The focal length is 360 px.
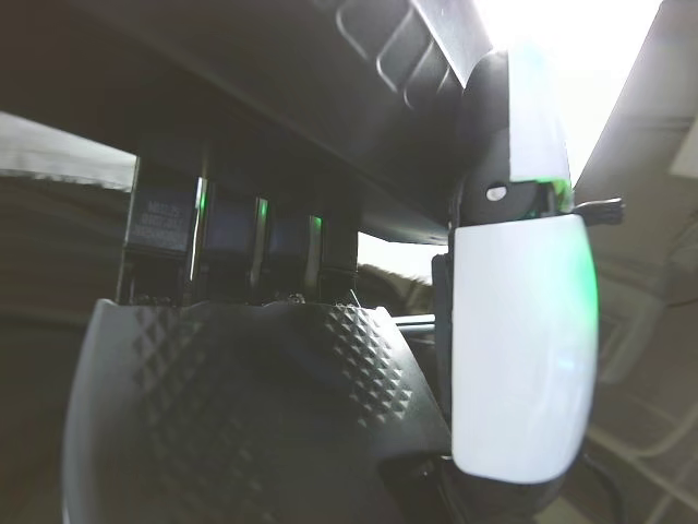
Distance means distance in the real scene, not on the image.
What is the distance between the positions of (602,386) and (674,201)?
0.89 meters

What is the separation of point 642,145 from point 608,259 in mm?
478

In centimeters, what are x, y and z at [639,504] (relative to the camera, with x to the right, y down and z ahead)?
(129.0, 100.1, 161.8)

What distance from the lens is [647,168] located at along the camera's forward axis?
1.46m

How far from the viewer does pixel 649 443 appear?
1.63m

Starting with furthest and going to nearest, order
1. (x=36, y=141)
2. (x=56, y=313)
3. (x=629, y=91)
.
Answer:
(x=629, y=91) → (x=56, y=313) → (x=36, y=141)

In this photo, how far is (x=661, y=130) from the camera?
1.41 metres

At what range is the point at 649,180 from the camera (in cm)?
146.4

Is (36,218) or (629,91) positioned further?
(629,91)

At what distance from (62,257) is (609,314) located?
1929mm

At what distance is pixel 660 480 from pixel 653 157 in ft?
4.64

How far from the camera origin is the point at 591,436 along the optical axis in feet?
5.85

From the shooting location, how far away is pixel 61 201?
0.56 meters

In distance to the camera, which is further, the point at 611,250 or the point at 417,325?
the point at 611,250

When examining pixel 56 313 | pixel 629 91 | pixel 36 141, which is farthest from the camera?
pixel 629 91

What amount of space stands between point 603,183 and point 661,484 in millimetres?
1363

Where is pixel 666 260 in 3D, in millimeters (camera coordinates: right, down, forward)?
(1317, -119, 1522)

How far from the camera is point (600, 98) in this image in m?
0.63

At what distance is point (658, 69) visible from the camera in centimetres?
135.5

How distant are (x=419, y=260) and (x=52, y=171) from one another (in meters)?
0.43

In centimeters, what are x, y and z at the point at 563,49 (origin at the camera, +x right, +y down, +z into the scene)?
(32.1, -37.6, 55.9)

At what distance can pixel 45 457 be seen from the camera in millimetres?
393

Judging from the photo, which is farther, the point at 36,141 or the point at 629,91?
the point at 629,91
